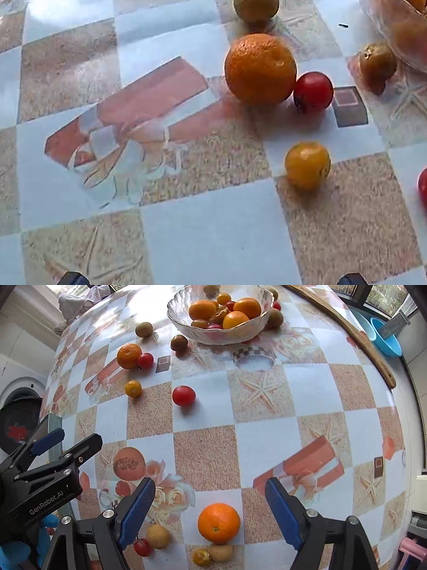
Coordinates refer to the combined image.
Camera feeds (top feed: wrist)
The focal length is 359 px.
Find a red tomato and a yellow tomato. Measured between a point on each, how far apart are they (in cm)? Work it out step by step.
Red tomato: at (313, 92), depth ≈ 17.0 cm
Yellow tomato: at (306, 165), depth ≈ 15.7 cm
Offset across the image ≈ 3.8 cm
Depth offset = 17.0 − 15.7 = 1.3 cm
Straight-line distance = √(offset across the image² + depth offset²) = √(3.8² + 1.3²) = 4.0 cm
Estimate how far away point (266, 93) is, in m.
0.17
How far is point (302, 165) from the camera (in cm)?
15.8
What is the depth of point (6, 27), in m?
0.21
